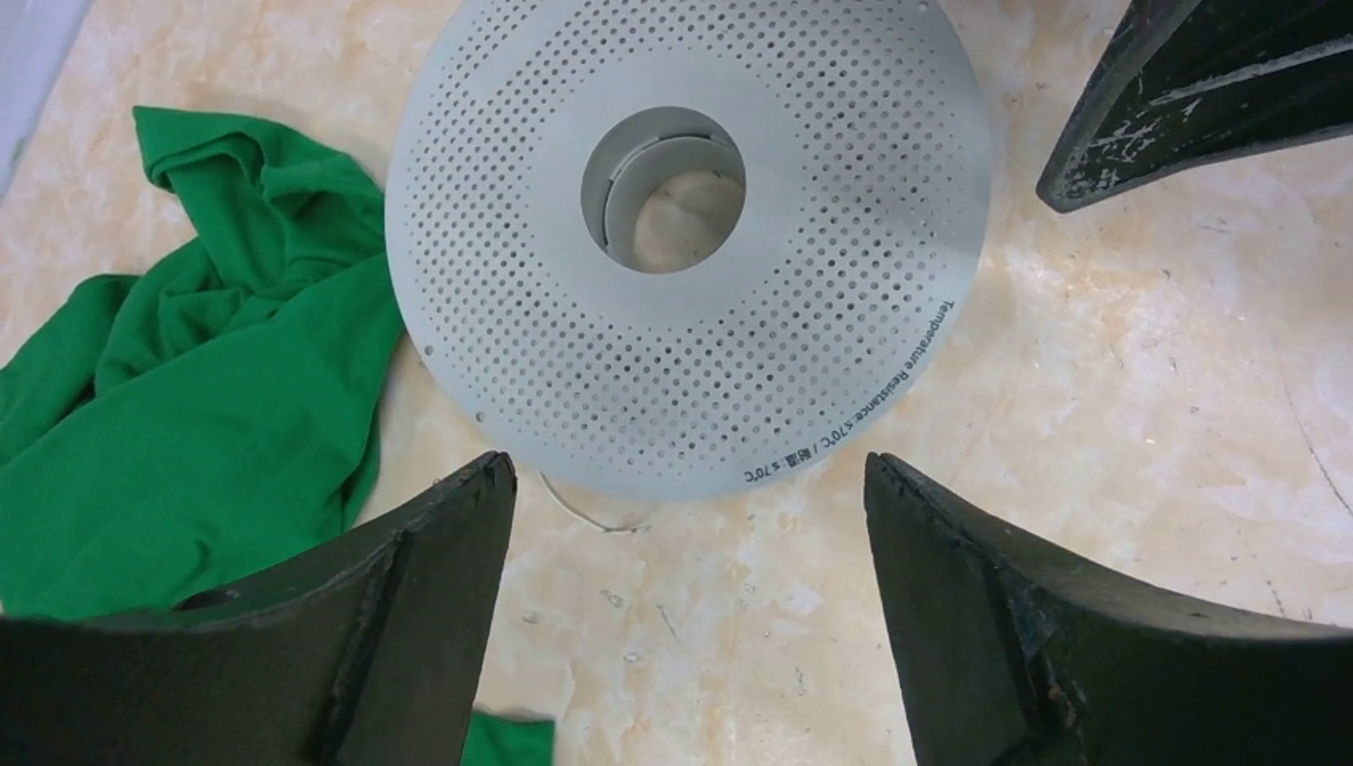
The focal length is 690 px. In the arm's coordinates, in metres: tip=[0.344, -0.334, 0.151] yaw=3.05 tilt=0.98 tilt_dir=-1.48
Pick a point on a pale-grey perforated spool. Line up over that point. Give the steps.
Pale-grey perforated spool: at (659, 383)
Where the gripper would land: (741, 463)
Error right in the picture ≈ -0.025 m
Error up in the picture ≈ 0.025 m
Picture right, in the arm's axes = (cos(yaw), sin(yaw)) = (cos(3.05), sin(3.05)) = (-0.996, 0.091)
Picture up, in the arm's axes = (-sin(yaw), cos(yaw)) = (-0.091, -0.996)
Move = error right × picture right + error up × picture up = -0.025 × (-0.996, 0.091) + 0.025 × (-0.091, -0.996) = (0.023, -0.027) m
Goal = tip + move = (0.344, -0.334) + (0.023, -0.027) = (0.367, -0.361) m
Distance to move = √(0.023² + (-0.027)²) = 0.035 m
Lined up before the move (within 0.02 m)? 0.035 ≥ 0.02, so no
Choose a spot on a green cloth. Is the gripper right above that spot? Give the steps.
Green cloth: at (190, 390)
Where the gripper would land: (741, 463)
Error right in the picture ≈ -0.225 m
Error up in the picture ≈ 0.026 m
Picture right, in the arm's axes = (cos(yaw), sin(yaw)) = (cos(3.05), sin(3.05)) = (-0.996, 0.091)
Picture up, in the arm's axes = (-sin(yaw), cos(yaw)) = (-0.091, -0.996)
Move = error right × picture right + error up × picture up = -0.225 × (-0.996, 0.091) + 0.026 × (-0.091, -0.996) = (0.222, -0.046) m
Goal = tip + move = (0.344, -0.334) + (0.222, -0.046) = (0.566, -0.380) m
Distance to move = √(0.222² + (-0.046)²) = 0.227 m
Lined up (within 0.02 m)? 0.227 ≥ 0.02, so no
